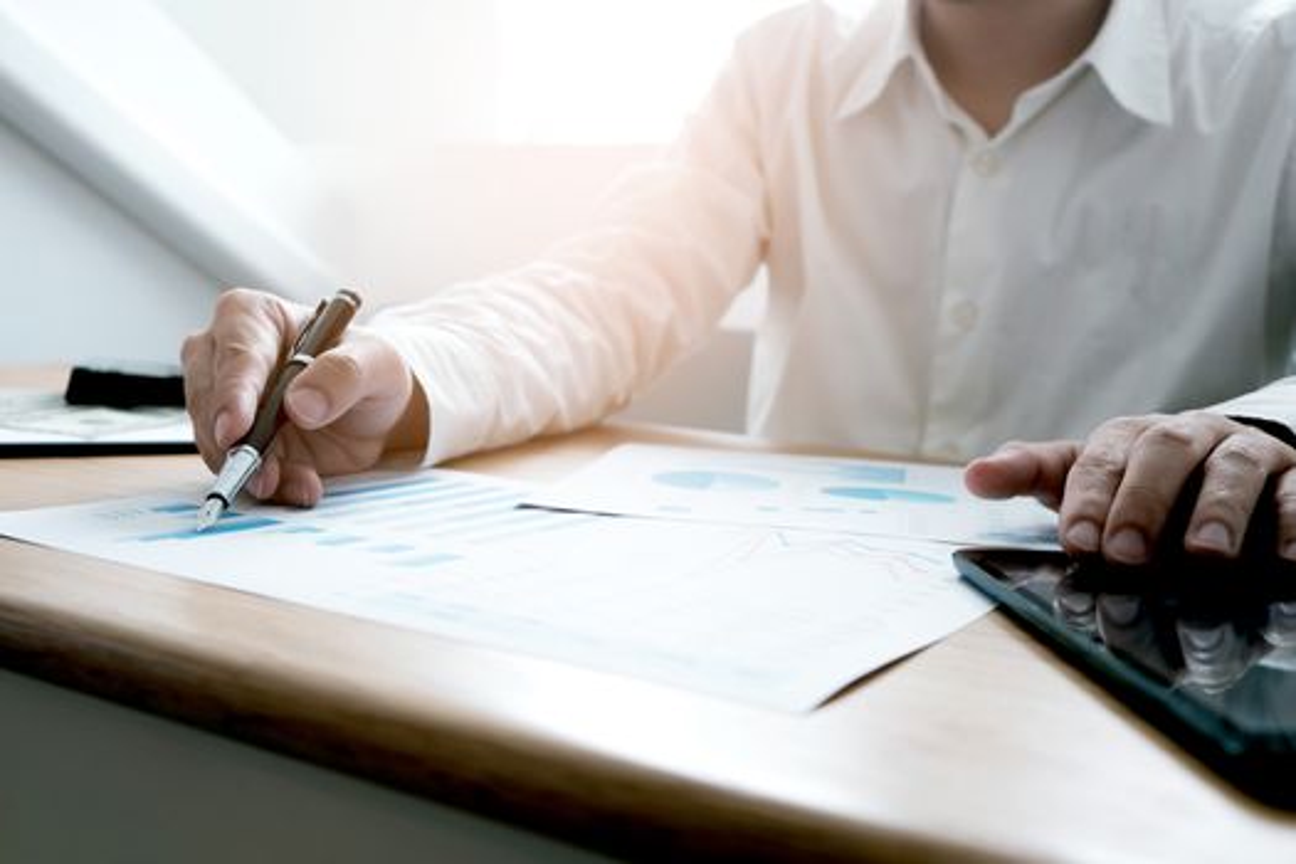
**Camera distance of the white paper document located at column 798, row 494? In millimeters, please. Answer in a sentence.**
I'd estimate 695 mm.

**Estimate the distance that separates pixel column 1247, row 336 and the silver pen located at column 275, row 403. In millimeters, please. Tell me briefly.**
About 638 mm, straight-line.

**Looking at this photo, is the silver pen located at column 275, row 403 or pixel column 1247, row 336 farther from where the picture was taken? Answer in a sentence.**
Pixel column 1247, row 336 is deeper.

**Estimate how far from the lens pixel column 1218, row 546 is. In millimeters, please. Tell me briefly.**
Around 530 mm.

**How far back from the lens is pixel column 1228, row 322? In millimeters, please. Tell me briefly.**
936 mm from the camera.

